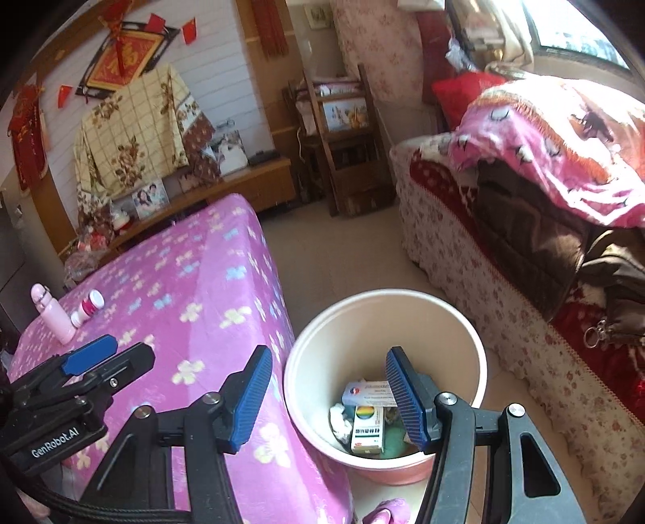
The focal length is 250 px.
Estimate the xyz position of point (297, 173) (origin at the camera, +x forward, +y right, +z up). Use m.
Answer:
(1.613, -0.206, 0.783)

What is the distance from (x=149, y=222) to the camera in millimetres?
1205

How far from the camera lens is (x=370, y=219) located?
1.36m

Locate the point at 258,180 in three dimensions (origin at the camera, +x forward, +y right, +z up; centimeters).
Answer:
(133.4, -40.1, 61.4)

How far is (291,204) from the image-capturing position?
66.70 inches

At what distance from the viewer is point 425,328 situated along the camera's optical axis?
0.37 metres

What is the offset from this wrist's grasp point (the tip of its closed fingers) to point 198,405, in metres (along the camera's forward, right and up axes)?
(-0.062, -0.044, -0.004)

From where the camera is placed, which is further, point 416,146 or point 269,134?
point 269,134

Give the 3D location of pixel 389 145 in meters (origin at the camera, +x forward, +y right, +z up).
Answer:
(1.291, 0.379, 0.835)

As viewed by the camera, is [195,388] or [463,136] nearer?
[195,388]

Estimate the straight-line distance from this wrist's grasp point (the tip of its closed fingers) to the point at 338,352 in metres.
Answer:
0.30

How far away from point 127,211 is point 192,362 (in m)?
1.72

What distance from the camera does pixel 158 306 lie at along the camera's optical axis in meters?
0.35

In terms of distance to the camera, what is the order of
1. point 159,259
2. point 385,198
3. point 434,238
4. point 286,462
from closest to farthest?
point 286,462
point 159,259
point 434,238
point 385,198

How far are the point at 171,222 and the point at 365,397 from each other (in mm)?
1531

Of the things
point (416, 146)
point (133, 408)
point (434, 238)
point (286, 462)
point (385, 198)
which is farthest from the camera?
point (385, 198)

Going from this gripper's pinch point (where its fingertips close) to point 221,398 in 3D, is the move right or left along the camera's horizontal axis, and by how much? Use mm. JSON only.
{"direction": "left", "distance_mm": 37}

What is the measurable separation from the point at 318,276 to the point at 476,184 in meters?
0.74

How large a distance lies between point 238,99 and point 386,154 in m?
1.05

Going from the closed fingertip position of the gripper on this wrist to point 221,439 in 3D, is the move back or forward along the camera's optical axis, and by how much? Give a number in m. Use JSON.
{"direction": "back", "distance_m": 0.071}

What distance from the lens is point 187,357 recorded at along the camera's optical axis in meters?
0.25

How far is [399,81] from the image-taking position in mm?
1057

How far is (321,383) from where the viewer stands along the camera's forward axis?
15.80 inches

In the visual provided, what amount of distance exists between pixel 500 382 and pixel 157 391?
75.5 cm

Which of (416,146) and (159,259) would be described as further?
(416,146)

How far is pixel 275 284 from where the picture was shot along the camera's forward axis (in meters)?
0.65

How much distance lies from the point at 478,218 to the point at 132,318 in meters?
0.69
